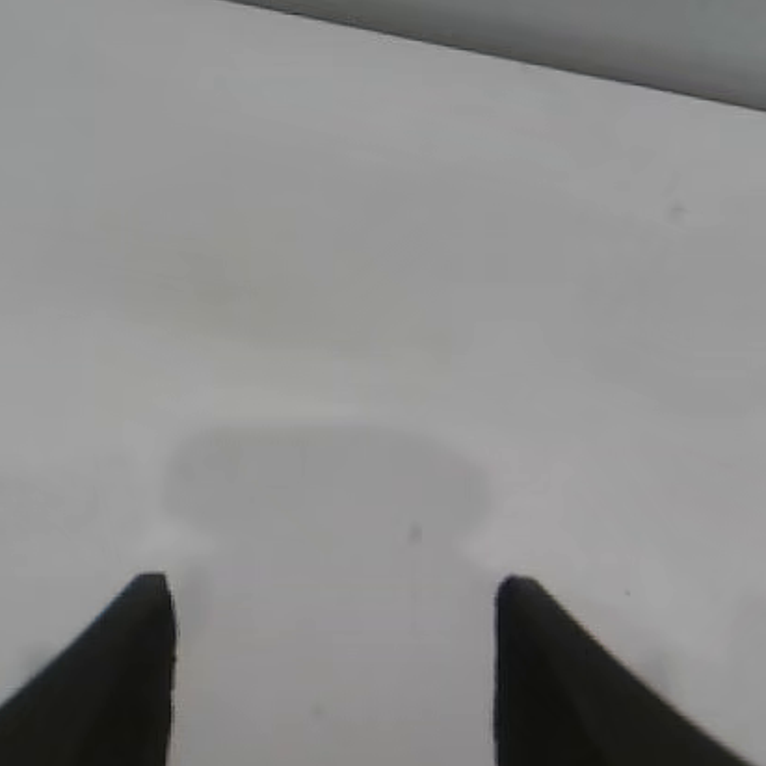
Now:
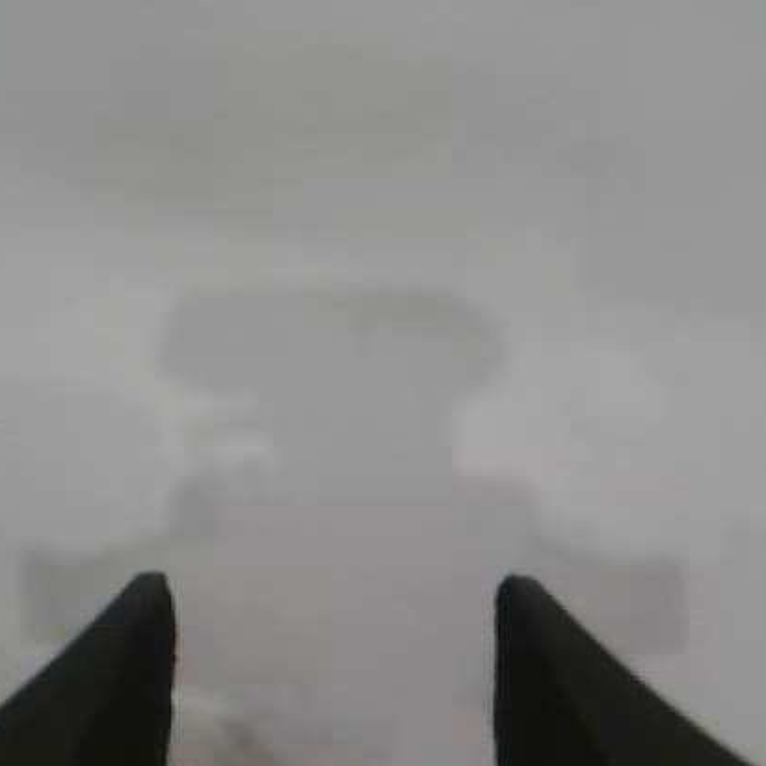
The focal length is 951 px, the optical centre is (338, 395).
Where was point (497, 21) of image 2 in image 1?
[523, 245]
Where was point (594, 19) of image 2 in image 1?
[611, 244]
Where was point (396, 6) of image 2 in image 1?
[431, 231]
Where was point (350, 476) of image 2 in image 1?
[391, 675]
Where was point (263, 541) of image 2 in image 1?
[304, 742]
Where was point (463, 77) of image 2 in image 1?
[494, 294]
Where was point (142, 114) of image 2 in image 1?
[196, 325]
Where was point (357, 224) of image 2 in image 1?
[397, 427]
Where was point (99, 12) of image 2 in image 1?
[159, 234]
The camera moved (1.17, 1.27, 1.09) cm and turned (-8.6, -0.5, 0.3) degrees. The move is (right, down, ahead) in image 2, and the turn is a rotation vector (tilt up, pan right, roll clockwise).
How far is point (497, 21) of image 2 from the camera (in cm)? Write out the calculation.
Match in image 1: (523, 245)
Lens distortion: small
With the camera's turn undone = (523, 245) rotated by (8.6, 0.5, -0.3) degrees = (537, 93)
Disparity in y = 93 - 21 = 72 px
Pixels from centre = 93 - 395 = -302 px
Depth = (focal length · move down - pixels from centre · move ahead) / disparity = (951 · 1.27 - (-302) · 1.09) / 72 = (1207.77 - (-329.18)) / 72 = 1536.95 / 72 = 21.3 cm
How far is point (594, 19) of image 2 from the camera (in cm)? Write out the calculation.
Match in image 1: (611, 244)
Lens distortion: small
With the camera's turn undone = (611, 244) rotated by (8.6, 0.5, -0.3) degrees = (629, 91)
Disparity in y = 91 - 19 = 72 px
Pixels from centre = 91 - 395 = -304 px
Depth = (focal length · move down - pixels from centre · move ahead) / disparity = (951 · 1.27 - (-304) · 1.09) / 72 = (1207.77 - (-331.36)) / 72 = 1539.13 / 72 = 21.4 cm
